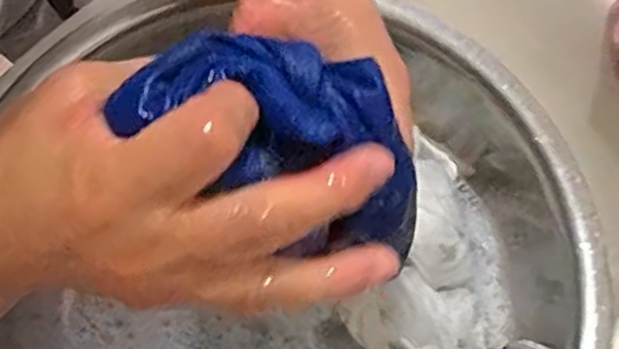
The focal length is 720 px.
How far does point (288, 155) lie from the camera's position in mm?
240

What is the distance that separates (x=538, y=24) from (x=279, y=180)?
380 mm

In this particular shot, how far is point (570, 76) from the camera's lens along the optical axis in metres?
0.54

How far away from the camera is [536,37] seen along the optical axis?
55.0 cm

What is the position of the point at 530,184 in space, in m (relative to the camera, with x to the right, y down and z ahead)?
(0.169, 0.008, 0.544)

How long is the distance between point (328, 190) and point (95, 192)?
0.244 feet

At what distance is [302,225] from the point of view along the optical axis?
0.781ft

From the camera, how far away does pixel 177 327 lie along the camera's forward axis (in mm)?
488

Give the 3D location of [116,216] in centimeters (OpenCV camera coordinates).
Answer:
(-6.1, 1.3, 22.7)

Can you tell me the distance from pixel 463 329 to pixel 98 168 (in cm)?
30.1

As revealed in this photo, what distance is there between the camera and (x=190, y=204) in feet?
0.75

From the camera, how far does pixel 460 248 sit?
49.3 cm

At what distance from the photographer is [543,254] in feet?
1.74

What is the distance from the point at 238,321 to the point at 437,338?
0.14m

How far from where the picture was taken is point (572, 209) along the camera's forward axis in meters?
0.45

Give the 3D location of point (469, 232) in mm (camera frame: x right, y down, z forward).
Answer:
(115, 42, 511)
